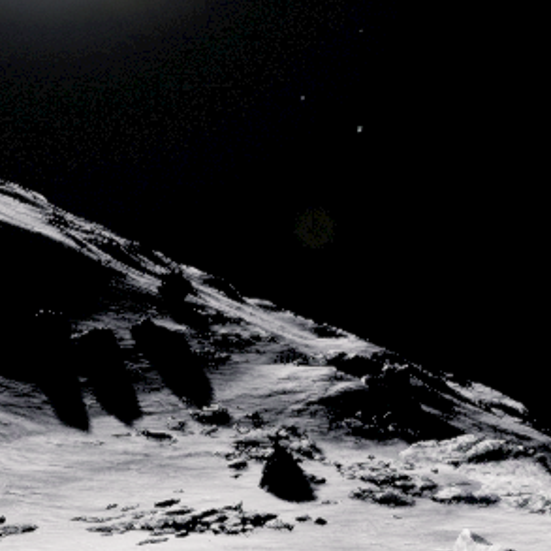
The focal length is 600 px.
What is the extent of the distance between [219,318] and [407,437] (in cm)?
3471

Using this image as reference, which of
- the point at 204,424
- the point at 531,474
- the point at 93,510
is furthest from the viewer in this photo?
the point at 204,424

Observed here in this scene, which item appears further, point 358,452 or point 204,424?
point 204,424

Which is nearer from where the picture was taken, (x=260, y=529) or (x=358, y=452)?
(x=260, y=529)

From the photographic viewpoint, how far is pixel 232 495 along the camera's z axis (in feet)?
95.1

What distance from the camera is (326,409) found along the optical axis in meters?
46.7

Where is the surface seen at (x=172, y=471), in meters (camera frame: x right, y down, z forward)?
(-5.58, 11.31, 34.46)

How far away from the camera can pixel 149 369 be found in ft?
177

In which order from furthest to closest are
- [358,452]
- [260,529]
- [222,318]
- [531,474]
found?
1. [222,318]
2. [358,452]
3. [531,474]
4. [260,529]

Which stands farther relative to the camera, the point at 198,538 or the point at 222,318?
the point at 222,318

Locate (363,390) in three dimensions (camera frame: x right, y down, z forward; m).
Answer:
(7.75, 10.16, 50.27)

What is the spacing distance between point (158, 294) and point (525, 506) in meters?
59.7

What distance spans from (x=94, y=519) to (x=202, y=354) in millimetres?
33955

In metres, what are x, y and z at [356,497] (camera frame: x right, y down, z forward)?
(3.95, 10.88, 27.77)

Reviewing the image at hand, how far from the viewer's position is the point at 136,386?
165 ft

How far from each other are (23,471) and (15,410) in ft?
34.0

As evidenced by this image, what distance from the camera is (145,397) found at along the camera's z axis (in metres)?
48.6

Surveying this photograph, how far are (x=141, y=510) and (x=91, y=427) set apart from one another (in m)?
16.6

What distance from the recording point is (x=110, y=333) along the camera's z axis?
5792cm

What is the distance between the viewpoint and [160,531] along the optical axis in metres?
22.3

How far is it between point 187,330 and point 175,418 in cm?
2336

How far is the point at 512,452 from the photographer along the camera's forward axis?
124ft

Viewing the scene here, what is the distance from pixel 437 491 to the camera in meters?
29.8
